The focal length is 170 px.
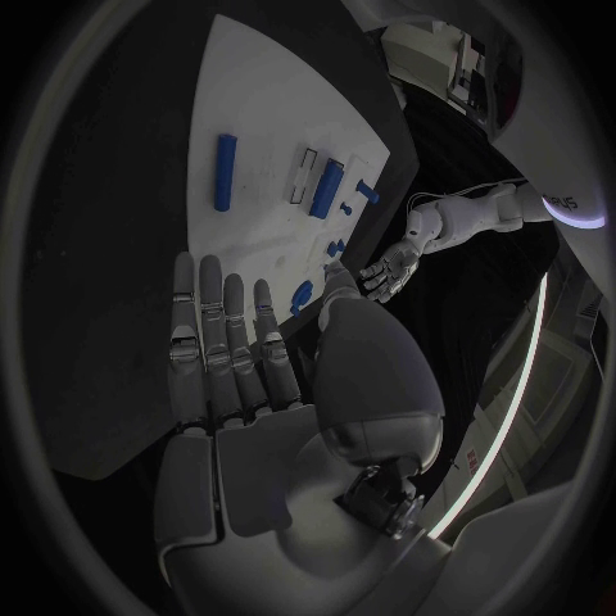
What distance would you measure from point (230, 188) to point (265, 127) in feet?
0.190

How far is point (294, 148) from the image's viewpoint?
0.158 metres

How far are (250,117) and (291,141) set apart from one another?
2.15 inches

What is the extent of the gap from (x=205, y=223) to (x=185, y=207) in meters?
0.024

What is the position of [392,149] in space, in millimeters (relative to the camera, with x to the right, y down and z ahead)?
(204, -293, 306)

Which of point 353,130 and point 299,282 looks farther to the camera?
point 299,282

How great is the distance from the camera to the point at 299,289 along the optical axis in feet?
1.257

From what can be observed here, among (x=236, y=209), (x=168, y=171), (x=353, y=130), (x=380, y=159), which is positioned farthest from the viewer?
(x=380, y=159)

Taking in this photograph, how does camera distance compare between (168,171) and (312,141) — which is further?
(312,141)

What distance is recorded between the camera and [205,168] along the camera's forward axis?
0.361 feet

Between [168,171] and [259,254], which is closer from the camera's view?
[168,171]

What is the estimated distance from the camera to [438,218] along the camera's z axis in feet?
1.337

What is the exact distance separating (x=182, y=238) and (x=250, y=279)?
0.104 metres

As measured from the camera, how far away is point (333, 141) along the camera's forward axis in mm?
187

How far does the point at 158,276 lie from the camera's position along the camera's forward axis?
0.432ft

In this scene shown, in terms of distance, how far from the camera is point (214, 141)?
0.334ft

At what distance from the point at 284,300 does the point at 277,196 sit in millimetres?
206

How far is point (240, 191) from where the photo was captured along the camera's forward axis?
14.8 cm

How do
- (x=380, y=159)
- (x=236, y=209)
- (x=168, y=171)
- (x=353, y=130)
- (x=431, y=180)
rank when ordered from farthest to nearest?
(x=431, y=180)
(x=380, y=159)
(x=353, y=130)
(x=236, y=209)
(x=168, y=171)

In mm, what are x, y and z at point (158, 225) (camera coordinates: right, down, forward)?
(-121, -54, 107)

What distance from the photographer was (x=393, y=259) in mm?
429

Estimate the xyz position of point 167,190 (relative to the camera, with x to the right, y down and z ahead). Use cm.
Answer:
(-10.6, -7.3, 9.8)

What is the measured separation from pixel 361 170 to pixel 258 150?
20.9 centimetres
